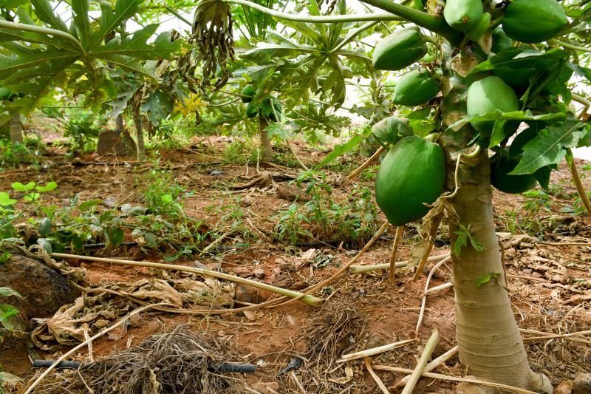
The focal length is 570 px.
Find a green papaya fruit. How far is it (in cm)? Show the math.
Position in the image: (410, 179)
Edge pixels: (391, 222), (426, 140)
Size in pixels = sqrt((426 - 391)^2 + (222 - 140)^2) = 89 px
Physical size: about 20.5 cm
Depth = focal length * physical size / size in pixels = 570 * 20.5 / 89 = 131.3 cm
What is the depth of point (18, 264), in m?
1.885
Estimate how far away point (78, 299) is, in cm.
193.3
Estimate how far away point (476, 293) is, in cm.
142.0
